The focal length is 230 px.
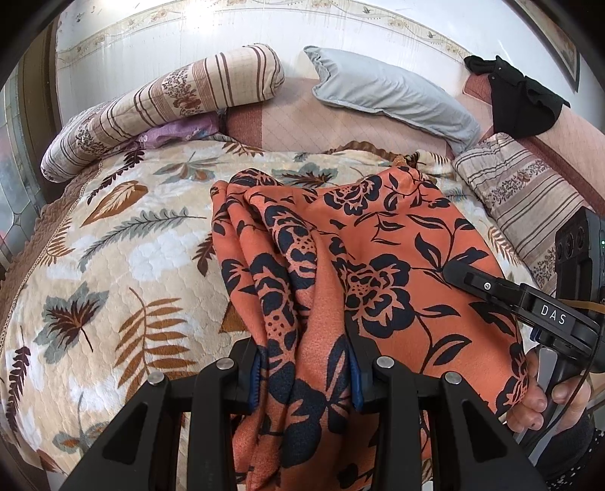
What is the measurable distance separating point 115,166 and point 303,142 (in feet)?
1.735

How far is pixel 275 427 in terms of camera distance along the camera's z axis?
7.2cm

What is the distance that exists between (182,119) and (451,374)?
650 mm

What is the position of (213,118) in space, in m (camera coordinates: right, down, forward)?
(-0.234, -0.377, 0.502)

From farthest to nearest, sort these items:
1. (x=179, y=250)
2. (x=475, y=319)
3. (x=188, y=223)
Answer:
1. (x=188, y=223)
2. (x=179, y=250)
3. (x=475, y=319)

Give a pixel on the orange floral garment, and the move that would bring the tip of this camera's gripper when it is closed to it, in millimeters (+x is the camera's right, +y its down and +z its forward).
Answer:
(378, 272), offset (53, -26, 24)

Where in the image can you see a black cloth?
[522,102]

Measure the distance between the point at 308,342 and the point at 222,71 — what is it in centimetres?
51.1

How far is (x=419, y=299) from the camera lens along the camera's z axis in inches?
5.35

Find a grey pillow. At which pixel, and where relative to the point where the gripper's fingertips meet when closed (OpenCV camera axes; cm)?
(390, 98), offset (23.2, -46.0, 34.0)

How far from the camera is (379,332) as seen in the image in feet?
0.412

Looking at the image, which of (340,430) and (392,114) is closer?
(340,430)

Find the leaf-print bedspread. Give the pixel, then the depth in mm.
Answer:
[114,264], 267 mm

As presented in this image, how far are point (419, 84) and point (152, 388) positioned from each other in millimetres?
831

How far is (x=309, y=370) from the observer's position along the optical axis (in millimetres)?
82

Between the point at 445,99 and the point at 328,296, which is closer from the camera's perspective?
the point at 328,296

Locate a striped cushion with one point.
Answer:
[522, 196]

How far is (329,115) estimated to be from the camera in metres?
0.549

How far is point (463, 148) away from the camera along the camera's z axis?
605 millimetres

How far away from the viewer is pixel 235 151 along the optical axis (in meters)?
0.528

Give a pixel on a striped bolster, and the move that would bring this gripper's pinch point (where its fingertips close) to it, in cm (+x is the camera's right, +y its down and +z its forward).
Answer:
(170,102), offset (-28.7, -38.0, 22.9)

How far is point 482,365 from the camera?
0.325 ft

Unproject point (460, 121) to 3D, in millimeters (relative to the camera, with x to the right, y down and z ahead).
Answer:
(507, -443, 513)
